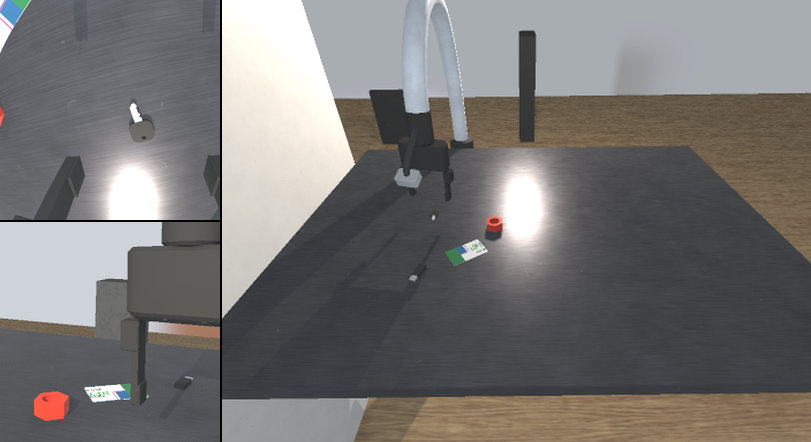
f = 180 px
Is the key at <140, 126> less than 36 cm from the camera? (Y/N)
Answer: Y.
Need the closer of point <135, 76> and point <90, 146> to the camera. Reply in plain English.
Answer: Point <135, 76> is closer.
How far away does point <119, 208> sit from the point where this was shot (centimeters)? Reply in plain English.
Answer: 22 cm from the camera.
From the camera, how far is point <79, 141> (centimeters)? Reply in plain English.
Answer: Approximately 18 cm.
How much extra depth does point <123, 171> have over point <67, 85> (centimeters)? Reply in plain English.
Answer: 3 cm.
What's the straight distance from point <123, 171> over to the key at <140, 126> (centimeters)? Reply in plain English.
Answer: Somewhere around 6 cm.
What's the distance to point <110, 106> from the camera position (centimeters)? Reply in plain English.
Answer: Depth: 16 cm.
